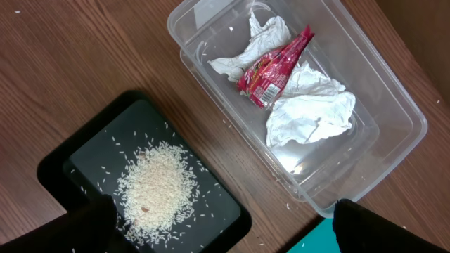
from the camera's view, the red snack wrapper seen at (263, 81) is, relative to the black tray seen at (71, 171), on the right.
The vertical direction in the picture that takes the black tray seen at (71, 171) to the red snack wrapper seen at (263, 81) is up.
